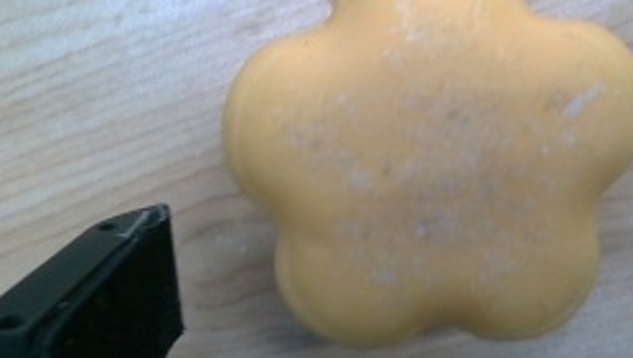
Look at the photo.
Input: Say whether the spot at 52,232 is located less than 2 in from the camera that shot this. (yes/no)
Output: no
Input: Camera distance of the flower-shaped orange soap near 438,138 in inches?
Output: 2.9
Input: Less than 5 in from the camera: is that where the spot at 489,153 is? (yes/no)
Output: yes
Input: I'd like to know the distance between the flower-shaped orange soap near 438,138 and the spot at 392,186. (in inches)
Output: 0.4
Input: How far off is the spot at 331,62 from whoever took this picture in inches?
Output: 3.1
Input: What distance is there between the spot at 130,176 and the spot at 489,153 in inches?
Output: 2.9
